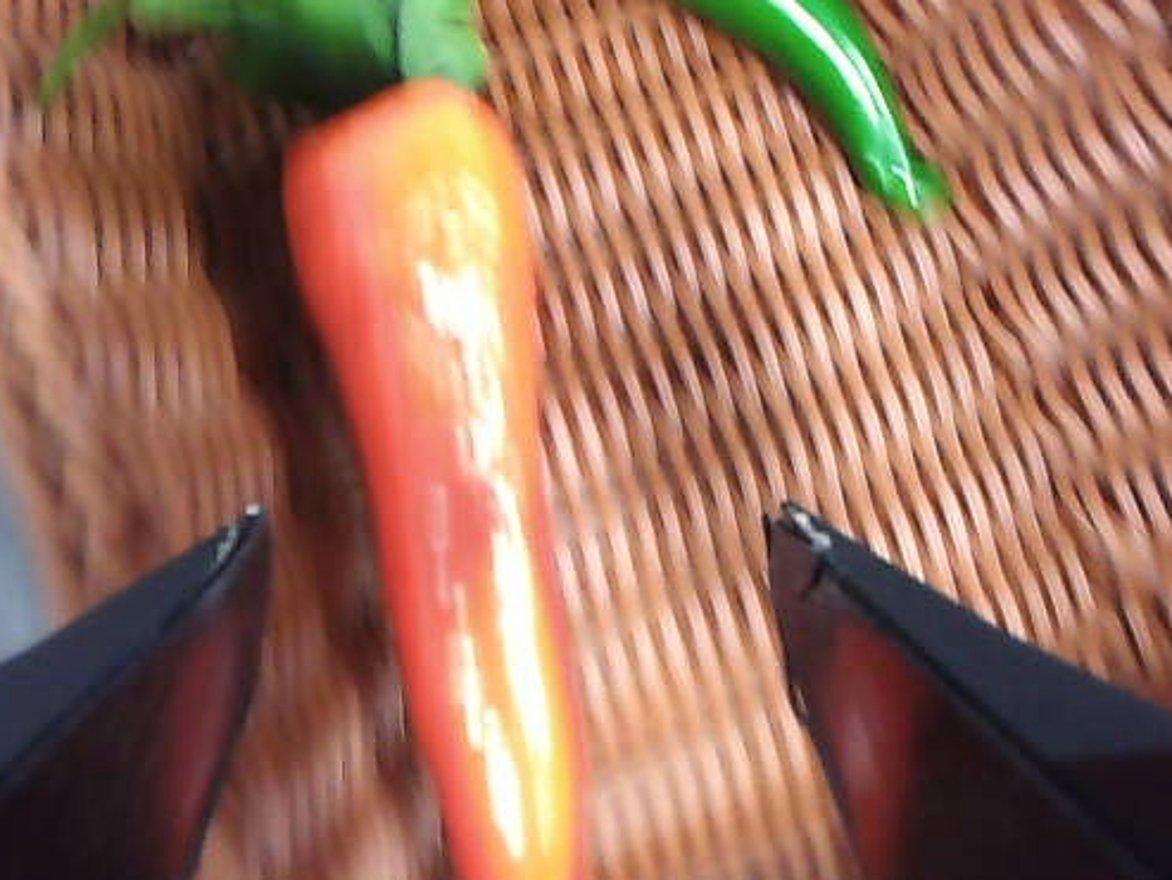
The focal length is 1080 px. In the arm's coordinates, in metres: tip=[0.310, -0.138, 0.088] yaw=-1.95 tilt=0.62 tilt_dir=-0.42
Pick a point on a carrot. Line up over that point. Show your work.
Carrot: pixel (436, 443)
Where the gripper would land: (517, 559)
Error right in the picture ≈ -0.012 m
Error up in the picture ≈ 0.018 m
Picture right, in the arm's axes = (cos(yaw), sin(yaw)) = (cos(-1.95), sin(-1.95)) = (-0.370, -0.929)
Picture up, in the arm's axes = (-sin(yaw), cos(yaw)) = (0.929, -0.370)
Move = error right × picture right + error up × picture up = -0.012 × (-0.370, -0.929) + 0.018 × (0.929, -0.370) = (0.021, 0.004) m
Target = tip + move = (0.310, -0.138) + (0.021, 0.004) = (0.331, -0.134) m
Distance to move = √(0.021² + 0.004²) = 0.021 m
Lined up before the move (within 0.02 m)? 0.021 ≥ 0.02, so no
